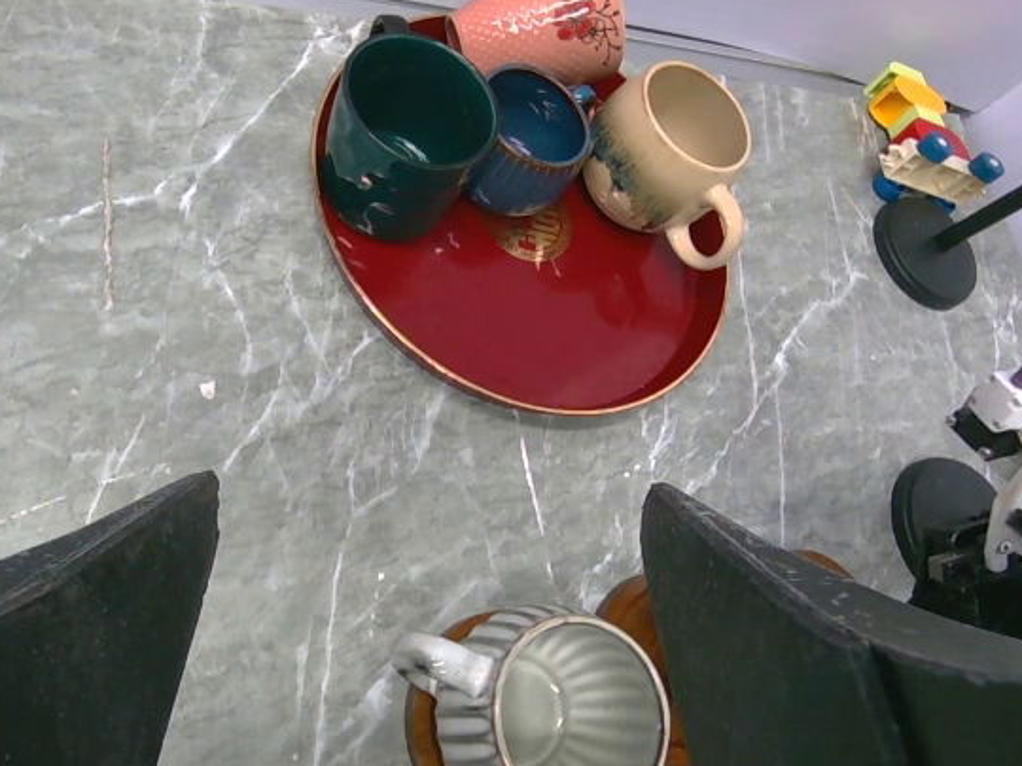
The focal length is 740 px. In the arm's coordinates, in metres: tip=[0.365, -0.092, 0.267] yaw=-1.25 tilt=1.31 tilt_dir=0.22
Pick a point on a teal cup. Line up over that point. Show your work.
Teal cup: pixel (411, 129)
Where the gripper would land: (260, 631)
Error right in the image: about 0.049 m
Error up in the image: about 0.297 m
Image right, in the arm's axes = (cos(yaw), sin(yaw)) = (cos(-1.25), sin(-1.25)) = (0.315, -0.949)
Image up, in the arm's axes = (-sin(yaw), cos(yaw)) = (0.949, 0.315)
Move = error right * image right + error up * image up = 0.049 * (0.315, -0.949) + 0.297 * (0.949, 0.315) = (0.297, 0.047) m
Target = tip + move = (0.365, -0.092) + (0.297, 0.047) = (0.662, -0.045) m
Length of the move = sqrt(0.297^2 + 0.047^2) = 0.301 m
Already lined up (within 0.02 m)? 0.301 >= 0.02, so no
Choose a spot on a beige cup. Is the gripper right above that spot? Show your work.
Beige cup: pixel (676, 184)
Where the gripper would land: (260, 631)
Error right in the image: about 0.211 m
Error up in the image: about 0.272 m
Image right, in the arm's axes = (cos(yaw), sin(yaw)) = (cos(-1.25), sin(-1.25)) = (0.315, -0.949)
Image up, in the arm's axes = (-sin(yaw), cos(yaw)) = (0.949, 0.315)
Move = error right * image right + error up * image up = 0.211 * (0.315, -0.949) + 0.272 * (0.949, 0.315) = (0.325, -0.115) m
Target = tip + move = (0.365, -0.092) + (0.325, -0.115) = (0.690, -0.207) m
Length of the move = sqrt(0.325^2 + (-0.115)^2) = 0.345 m
Lined up (within 0.02 m)? 0.345 >= 0.02, so no
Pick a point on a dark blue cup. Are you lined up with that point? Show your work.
Dark blue cup: pixel (549, 139)
Where the gripper would land: (260, 631)
Error right in the image: about 0.143 m
Error up in the image: about 0.318 m
Image right, in the arm's axes = (cos(yaw), sin(yaw)) = (cos(-1.25), sin(-1.25)) = (0.315, -0.949)
Image up, in the arm's axes = (-sin(yaw), cos(yaw)) = (0.949, 0.315)
Move = error right * image right + error up * image up = 0.143 * (0.315, -0.949) + 0.318 * (0.949, 0.315) = (0.347, -0.036) m
Target = tip + move = (0.365, -0.092) + (0.347, -0.036) = (0.712, -0.128) m
Length of the move = sqrt(0.347^2 + (-0.036)^2) = 0.349 m
Lined up (within 0.02 m)? 0.349 >= 0.02, so no
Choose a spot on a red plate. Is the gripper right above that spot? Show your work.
Red plate: pixel (566, 313)
Where the gripper would land: (260, 631)
Error right in the image: about 0.172 m
Error up in the image: about 0.212 m
Image right, in the arm's axes = (cos(yaw), sin(yaw)) = (cos(-1.25), sin(-1.25)) = (0.315, -0.949)
Image up, in the arm's axes = (-sin(yaw), cos(yaw)) = (0.949, 0.315)
Move = error right * image right + error up * image up = 0.172 * (0.315, -0.949) + 0.212 * (0.949, 0.315) = (0.255, -0.096) m
Target = tip + move = (0.365, -0.092) + (0.255, -0.096) = (0.620, -0.188) m
Length of the move = sqrt(0.255^2 + (-0.096)^2) = 0.272 m
Lined up (within 0.02 m)? 0.272 >= 0.02, so no
